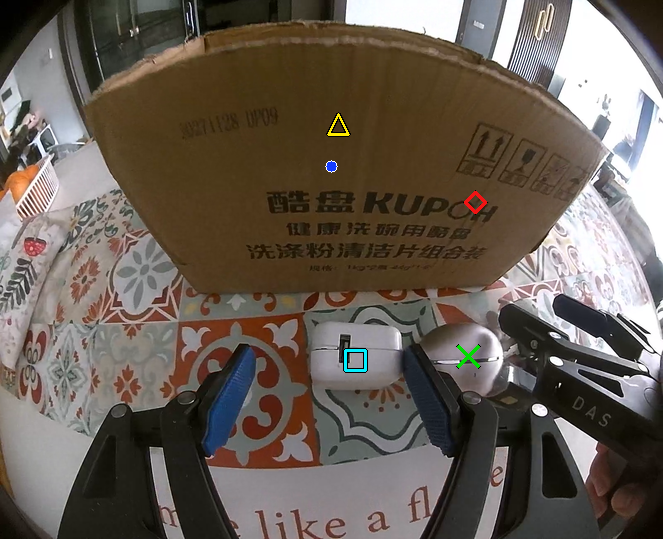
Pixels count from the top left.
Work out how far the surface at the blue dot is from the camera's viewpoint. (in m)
I'd estimate 0.081 m.
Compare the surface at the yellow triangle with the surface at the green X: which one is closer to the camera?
The closer one is the surface at the yellow triangle.
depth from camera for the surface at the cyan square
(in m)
Estimated at 0.113 m.
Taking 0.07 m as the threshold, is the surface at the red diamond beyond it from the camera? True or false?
True
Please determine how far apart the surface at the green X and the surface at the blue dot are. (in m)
I'd say 0.127 m.
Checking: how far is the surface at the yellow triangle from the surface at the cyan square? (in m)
My estimate is 0.096 m.
